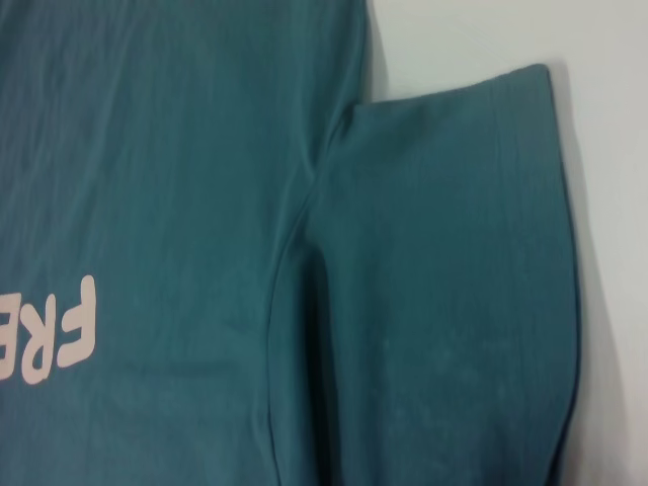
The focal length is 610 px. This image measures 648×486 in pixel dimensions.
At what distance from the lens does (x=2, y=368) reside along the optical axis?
368 millimetres

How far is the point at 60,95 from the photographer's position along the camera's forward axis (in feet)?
1.308

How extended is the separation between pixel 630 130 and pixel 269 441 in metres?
0.168

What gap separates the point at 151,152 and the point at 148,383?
121mm

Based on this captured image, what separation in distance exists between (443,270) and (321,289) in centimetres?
5.1

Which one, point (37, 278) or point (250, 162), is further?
point (37, 278)

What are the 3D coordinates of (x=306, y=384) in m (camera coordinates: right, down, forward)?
(-0.009, 0.053, 0.234)

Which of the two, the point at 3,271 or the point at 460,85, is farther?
the point at 3,271

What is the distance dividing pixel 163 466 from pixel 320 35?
20.2 cm

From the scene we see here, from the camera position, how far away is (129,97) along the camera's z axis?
35.2 cm

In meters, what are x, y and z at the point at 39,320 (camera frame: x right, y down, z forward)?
(-0.167, 0.043, 0.355)

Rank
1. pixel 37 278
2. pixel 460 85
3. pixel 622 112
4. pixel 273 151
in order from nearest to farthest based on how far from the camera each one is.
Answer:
pixel 622 112, pixel 460 85, pixel 273 151, pixel 37 278

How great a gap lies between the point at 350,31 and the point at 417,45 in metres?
0.034

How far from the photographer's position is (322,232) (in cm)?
24.6

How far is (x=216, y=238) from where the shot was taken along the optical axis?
0.285 m

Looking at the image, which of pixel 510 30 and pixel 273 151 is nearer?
pixel 510 30

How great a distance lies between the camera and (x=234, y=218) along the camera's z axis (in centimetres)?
28.0

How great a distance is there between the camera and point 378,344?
0.221 meters

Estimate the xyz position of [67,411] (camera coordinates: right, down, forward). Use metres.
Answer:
(-0.136, 0.086, 0.321)

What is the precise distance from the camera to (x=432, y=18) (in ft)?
0.800

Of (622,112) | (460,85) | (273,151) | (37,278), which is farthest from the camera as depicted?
(37,278)

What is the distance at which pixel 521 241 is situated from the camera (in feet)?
0.659

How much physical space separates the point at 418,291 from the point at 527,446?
6.1 centimetres
